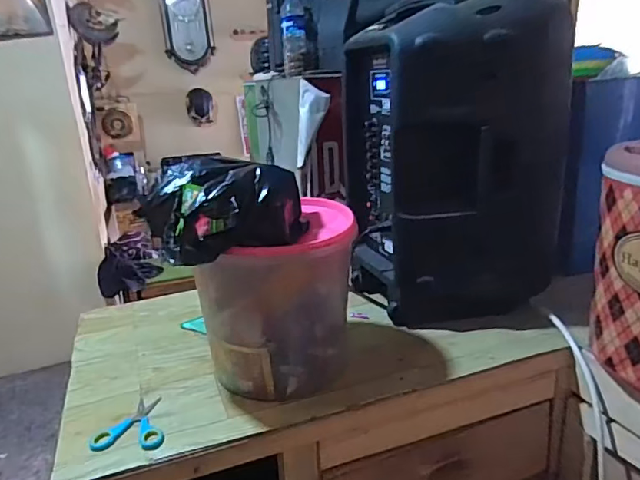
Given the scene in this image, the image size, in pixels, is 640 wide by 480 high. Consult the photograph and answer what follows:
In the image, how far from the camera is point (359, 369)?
0.84 meters

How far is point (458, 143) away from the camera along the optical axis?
840 millimetres

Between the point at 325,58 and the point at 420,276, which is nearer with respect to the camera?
the point at 420,276

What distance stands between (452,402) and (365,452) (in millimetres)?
152

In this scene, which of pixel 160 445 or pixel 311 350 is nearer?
pixel 160 445

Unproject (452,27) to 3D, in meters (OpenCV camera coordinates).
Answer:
(0.202, -0.326, 0.763)

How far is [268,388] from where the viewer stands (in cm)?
71.5

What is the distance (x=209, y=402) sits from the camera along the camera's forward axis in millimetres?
728

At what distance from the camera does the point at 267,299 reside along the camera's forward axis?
0.70 meters

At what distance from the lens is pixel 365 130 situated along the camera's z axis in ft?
3.16

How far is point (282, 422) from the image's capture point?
0.68m

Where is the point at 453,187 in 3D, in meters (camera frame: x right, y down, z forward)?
(0.227, -0.089, 0.859)

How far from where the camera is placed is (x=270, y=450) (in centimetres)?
67.8

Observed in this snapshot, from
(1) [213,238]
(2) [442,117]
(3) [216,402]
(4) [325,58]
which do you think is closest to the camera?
(1) [213,238]

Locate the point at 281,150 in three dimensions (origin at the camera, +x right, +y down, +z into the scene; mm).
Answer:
(-121, -279, 1551)

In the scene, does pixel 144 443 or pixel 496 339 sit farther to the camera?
pixel 496 339

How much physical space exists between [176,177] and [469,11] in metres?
0.51

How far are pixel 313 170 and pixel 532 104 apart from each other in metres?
0.67

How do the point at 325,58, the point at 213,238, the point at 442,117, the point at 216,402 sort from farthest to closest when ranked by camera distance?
the point at 325,58 → the point at 442,117 → the point at 216,402 → the point at 213,238

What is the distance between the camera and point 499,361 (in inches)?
31.76

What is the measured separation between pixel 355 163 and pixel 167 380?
547mm

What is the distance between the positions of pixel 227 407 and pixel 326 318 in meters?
0.19

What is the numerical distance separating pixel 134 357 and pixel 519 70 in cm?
79.7
